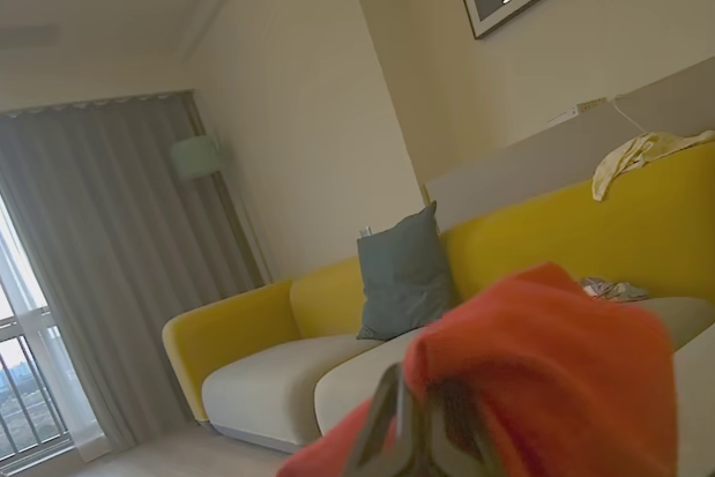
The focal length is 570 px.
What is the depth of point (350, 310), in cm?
246.4
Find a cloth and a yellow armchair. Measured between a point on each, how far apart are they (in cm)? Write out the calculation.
Cloth: pixel (655, 144), depth: about 143.8 cm
Yellow armchair: pixel (244, 323), depth: about 283.2 cm
Gap across the image: about 159.7 cm
Depth gap = 283.2 - 143.8 = 139.4 cm
Distance = sqrt(gap across the image^2 + depth gap^2) = sqrt(159.7^2 + 139.4^2) = 212.0 cm
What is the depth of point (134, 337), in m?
3.321
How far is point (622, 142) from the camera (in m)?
1.618
